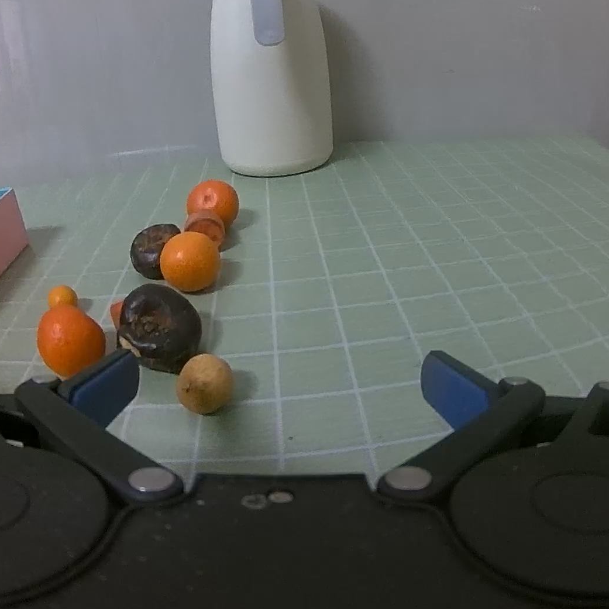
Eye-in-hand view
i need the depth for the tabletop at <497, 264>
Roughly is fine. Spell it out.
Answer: two hundred sixty-seven millimetres
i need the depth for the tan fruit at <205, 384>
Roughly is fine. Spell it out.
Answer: one hundred seventy-four millimetres
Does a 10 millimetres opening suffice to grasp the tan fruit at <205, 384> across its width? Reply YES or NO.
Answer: NO
